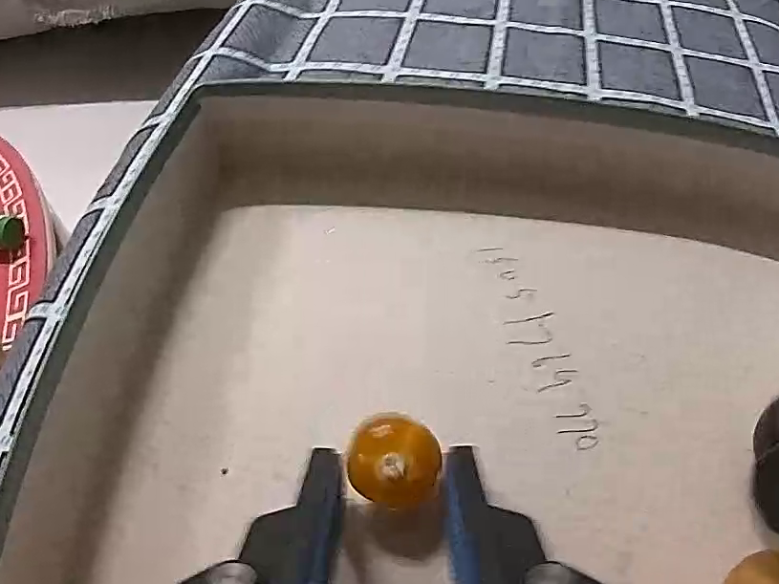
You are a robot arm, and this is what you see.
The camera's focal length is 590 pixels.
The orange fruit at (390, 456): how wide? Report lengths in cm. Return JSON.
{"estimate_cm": 1.9}

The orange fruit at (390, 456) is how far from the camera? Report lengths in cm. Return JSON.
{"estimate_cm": 11.2}

